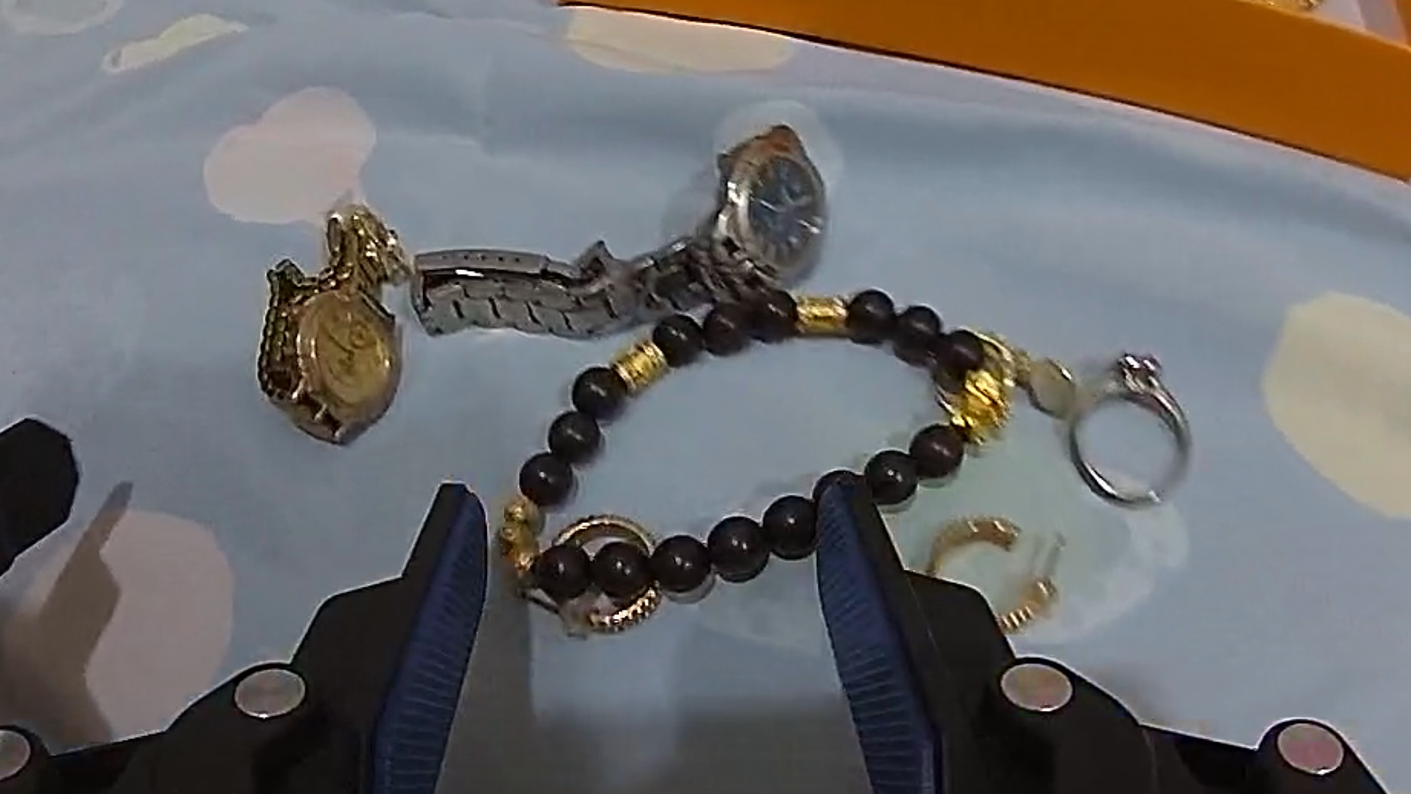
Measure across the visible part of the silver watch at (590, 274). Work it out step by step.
True span ≈ 7.3 cm
Edges: (431, 332), (824, 189)
Span in pixels = √((824 − 431)² + (332 − 189)²) = 418 px
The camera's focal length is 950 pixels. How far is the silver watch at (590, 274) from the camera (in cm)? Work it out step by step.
Distance = focal length × true span / span in pixels = 950 × 7.3 / 418 = 16.6 cm
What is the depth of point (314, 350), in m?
0.148
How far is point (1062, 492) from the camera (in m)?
0.129
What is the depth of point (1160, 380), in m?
0.136
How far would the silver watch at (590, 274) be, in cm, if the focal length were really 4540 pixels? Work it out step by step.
Distance = focal length × true span / span in pixels = 4540 × 7.3 / 418 = 79.3 cm
